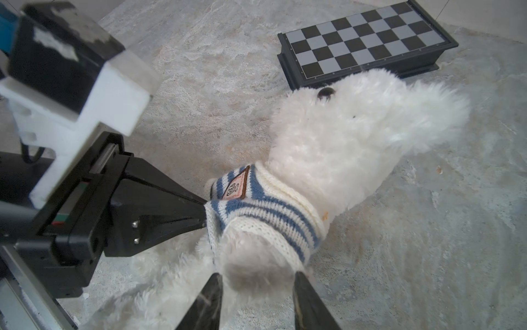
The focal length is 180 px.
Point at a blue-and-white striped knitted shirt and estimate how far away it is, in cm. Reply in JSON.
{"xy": [273, 212], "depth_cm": 10.9}
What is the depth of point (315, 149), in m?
0.133
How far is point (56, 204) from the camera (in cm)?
10.4
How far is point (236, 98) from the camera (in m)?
0.335
